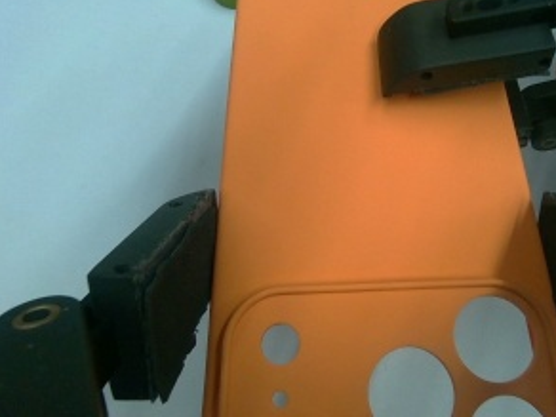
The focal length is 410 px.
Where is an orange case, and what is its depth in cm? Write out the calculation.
Position in the image: (377, 231)
Opposite edges: (221, 188), (528, 188)
Size in the image = 528 - 221 = 307 px
Real size: about 6.3 cm
Depth = focal length * real size / size in the image = 410 * 6.3 / 307 = 8.4 cm
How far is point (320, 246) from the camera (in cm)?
7.9
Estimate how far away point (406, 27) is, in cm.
8.8
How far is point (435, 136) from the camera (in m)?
0.09
